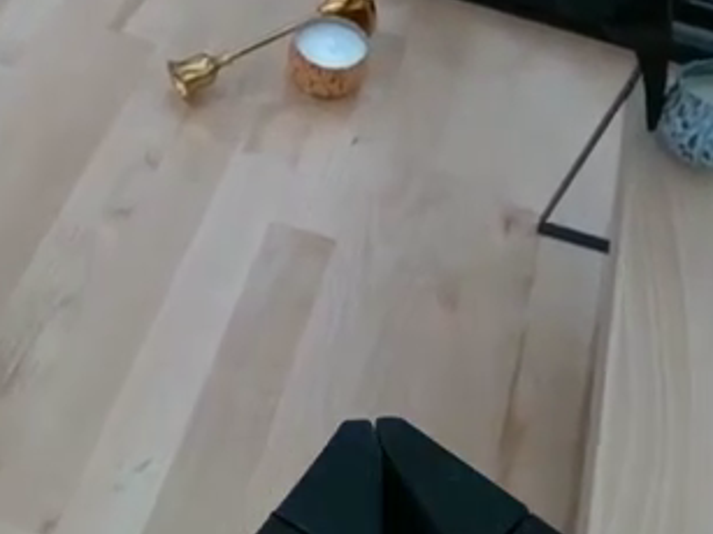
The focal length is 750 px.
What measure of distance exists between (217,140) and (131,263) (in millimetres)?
124

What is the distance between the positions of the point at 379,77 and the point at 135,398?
332 mm

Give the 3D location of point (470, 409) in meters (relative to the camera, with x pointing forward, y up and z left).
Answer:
(0.487, -0.092, -0.072)

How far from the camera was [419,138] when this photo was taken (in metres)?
0.602

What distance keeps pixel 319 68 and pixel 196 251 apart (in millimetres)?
176

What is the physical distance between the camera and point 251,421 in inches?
18.09

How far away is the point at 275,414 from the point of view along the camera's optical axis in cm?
46.4

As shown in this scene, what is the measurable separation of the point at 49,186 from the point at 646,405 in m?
0.411

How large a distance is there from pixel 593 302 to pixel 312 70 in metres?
0.271

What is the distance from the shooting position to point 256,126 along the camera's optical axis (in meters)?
0.583

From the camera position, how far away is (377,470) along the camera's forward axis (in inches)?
3.42

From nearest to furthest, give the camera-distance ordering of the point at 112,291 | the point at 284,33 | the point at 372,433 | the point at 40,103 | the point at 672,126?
the point at 372,433, the point at 672,126, the point at 112,291, the point at 40,103, the point at 284,33

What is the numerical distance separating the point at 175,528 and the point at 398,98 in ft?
1.232

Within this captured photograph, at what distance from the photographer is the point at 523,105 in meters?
0.638

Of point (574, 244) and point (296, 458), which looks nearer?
point (296, 458)

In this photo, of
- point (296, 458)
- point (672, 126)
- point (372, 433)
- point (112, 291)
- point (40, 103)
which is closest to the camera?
point (372, 433)

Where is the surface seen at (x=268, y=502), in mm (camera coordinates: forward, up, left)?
(435, -140, 53)

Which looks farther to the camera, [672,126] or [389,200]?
[389,200]

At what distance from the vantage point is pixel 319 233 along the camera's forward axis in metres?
0.540

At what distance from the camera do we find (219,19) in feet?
2.092

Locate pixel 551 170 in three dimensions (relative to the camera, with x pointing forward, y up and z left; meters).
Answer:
(0.605, 0.074, -0.150)

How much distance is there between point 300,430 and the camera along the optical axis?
46.1cm

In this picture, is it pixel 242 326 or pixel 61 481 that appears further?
pixel 242 326
